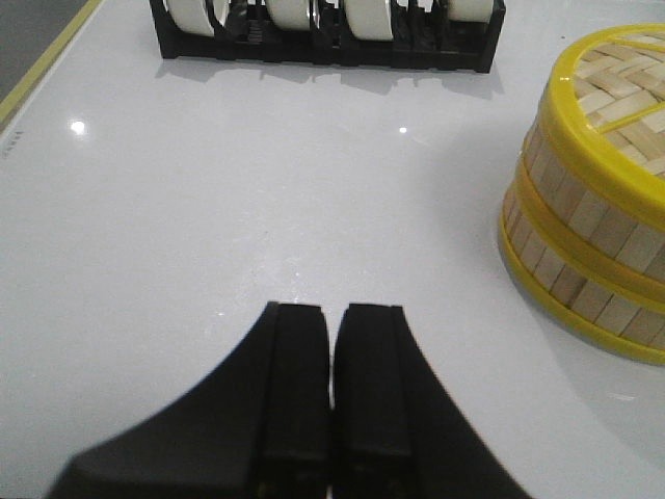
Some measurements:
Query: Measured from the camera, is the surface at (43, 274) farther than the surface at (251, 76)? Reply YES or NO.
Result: NO.
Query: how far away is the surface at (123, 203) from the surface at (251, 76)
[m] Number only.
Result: 0.235
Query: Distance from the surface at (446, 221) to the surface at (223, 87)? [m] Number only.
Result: 0.307
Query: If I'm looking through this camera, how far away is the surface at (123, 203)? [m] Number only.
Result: 0.456
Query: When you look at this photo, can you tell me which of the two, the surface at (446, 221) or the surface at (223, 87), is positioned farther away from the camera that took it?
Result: surface at (223, 87)
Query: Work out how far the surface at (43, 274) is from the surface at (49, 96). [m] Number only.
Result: 0.260
